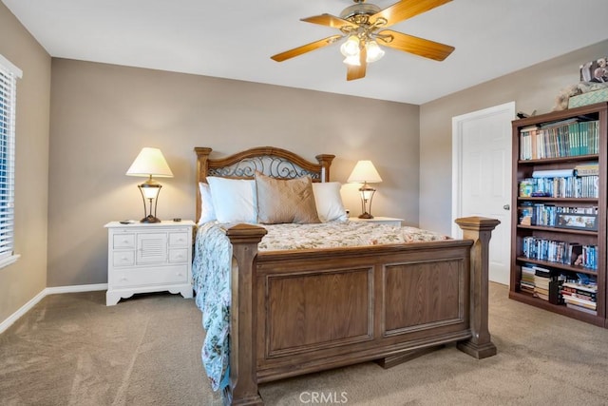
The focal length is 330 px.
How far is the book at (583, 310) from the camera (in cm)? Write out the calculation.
Opposite edges: (566, 305), (597, 313)
True size ≈ 27.4 cm
Size in the image = sqrt((597 - 566)^2 + (313 - 305)^2) = 32 px
Distance = focal length * true size / size in the image = 330 * 27.4 / 32 = 282.6 cm
